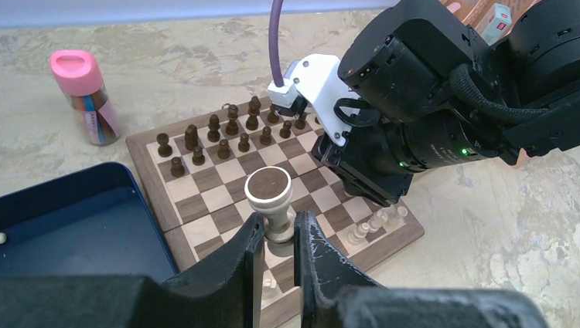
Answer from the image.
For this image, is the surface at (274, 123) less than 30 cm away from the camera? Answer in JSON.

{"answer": false}

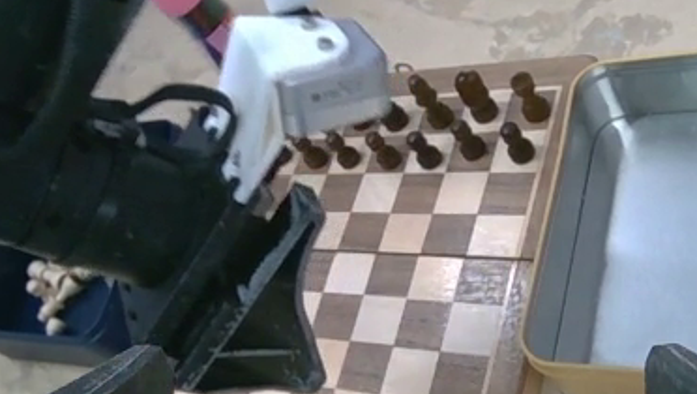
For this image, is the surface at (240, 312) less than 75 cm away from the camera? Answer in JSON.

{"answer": true}

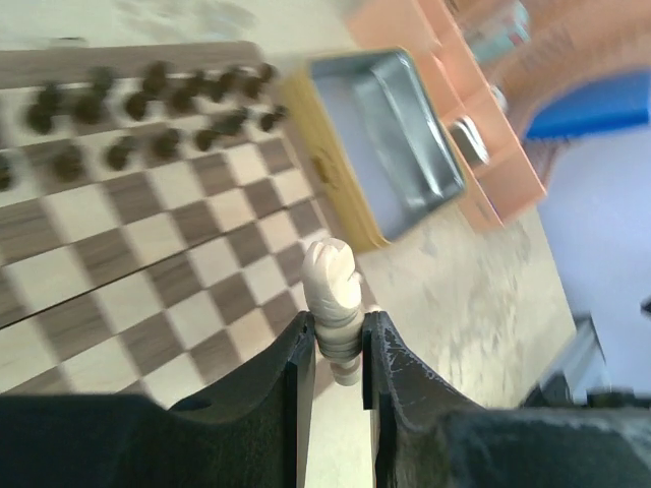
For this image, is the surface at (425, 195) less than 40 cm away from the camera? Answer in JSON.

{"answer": false}

